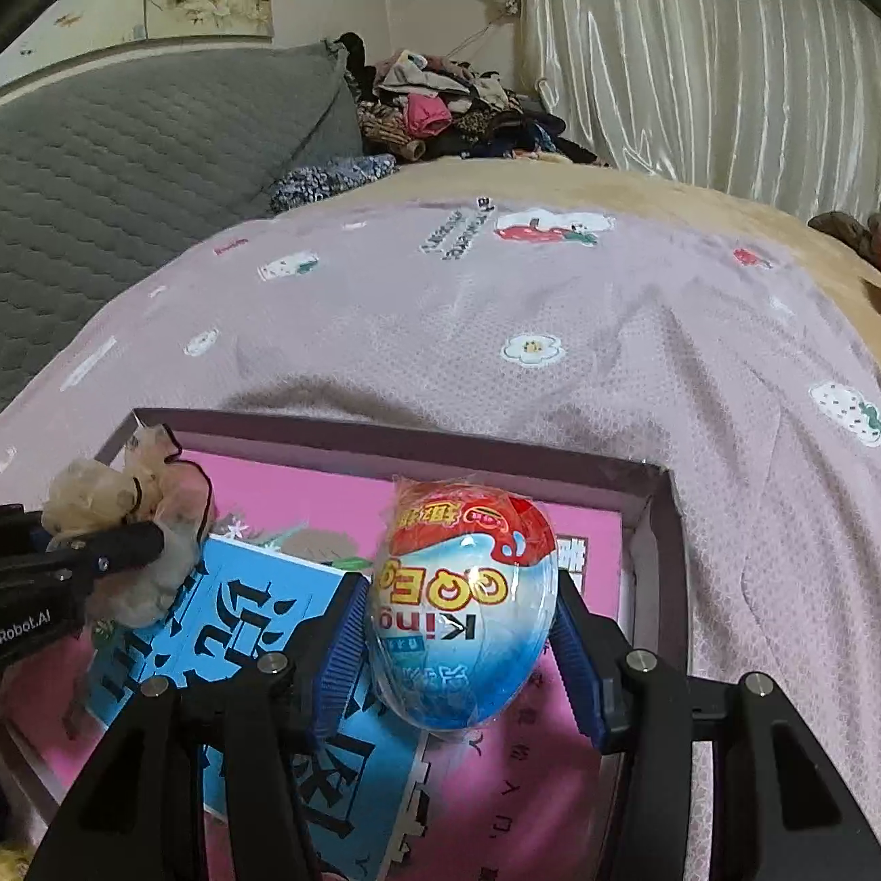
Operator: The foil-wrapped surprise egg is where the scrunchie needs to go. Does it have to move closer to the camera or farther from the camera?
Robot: closer
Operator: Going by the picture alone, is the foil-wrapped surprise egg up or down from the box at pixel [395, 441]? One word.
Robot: down
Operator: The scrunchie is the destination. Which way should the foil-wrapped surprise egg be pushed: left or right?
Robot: left
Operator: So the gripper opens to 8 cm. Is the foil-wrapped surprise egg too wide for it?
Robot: No.
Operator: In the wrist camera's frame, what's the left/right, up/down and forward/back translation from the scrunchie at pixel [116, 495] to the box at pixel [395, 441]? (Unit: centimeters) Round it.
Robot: 12 to the right, 2 up, 4 forward
